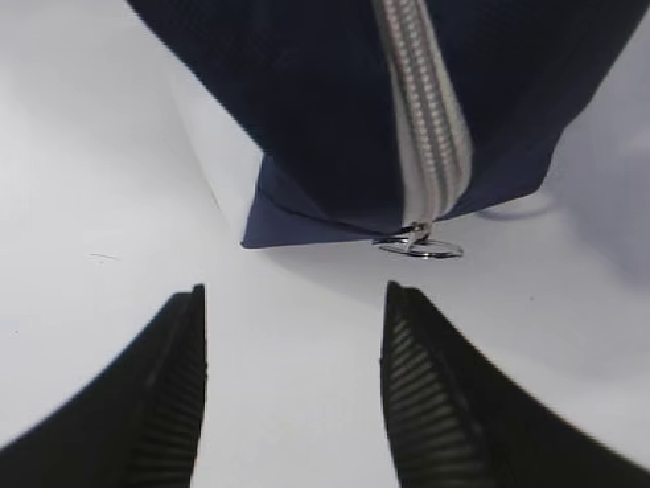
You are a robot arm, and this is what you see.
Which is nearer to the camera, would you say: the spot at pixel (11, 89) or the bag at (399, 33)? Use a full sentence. In the depth comparison of the spot at pixel (11, 89) and the bag at (399, 33), the closer one is the bag at (399, 33).
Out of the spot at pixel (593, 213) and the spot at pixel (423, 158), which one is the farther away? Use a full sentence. Ranking the spot at pixel (593, 213) and the spot at pixel (423, 158) by depth, the farther comes out as the spot at pixel (593, 213).
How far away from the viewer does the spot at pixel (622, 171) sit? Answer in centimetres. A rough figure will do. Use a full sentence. The spot at pixel (622, 171) has a depth from the camera of 30 centimetres.
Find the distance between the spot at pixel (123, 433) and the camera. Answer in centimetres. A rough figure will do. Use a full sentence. The camera depth at the spot at pixel (123, 433) is 7 centimetres.
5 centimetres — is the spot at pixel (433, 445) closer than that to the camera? no
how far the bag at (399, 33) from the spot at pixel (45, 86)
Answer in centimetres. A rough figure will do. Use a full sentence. Going straight from the bag at (399, 33) to the spot at pixel (45, 86) covers 26 centimetres.
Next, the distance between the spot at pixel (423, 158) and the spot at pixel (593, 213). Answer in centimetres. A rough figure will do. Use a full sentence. Measured in 3D, the distance from the spot at pixel (423, 158) to the spot at pixel (593, 213) is 19 centimetres.
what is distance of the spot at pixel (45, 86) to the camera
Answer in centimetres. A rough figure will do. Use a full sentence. Looking through the camera, the spot at pixel (45, 86) is about 32 centimetres away.
